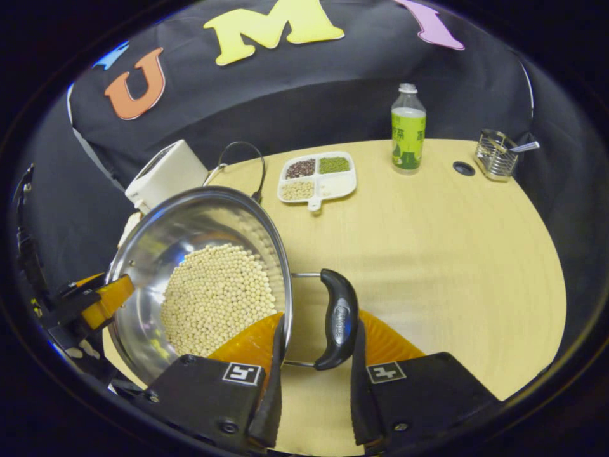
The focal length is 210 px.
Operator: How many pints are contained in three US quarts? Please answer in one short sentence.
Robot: Three US quarts contain six US pints.
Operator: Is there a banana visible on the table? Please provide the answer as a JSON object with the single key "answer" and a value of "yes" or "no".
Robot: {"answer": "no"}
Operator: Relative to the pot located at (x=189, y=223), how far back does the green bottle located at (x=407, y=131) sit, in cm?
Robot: 4.2 cm.
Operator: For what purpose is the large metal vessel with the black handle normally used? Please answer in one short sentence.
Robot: It is normally used for cooking food.
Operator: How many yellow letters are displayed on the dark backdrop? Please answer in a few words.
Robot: One yellow letter.
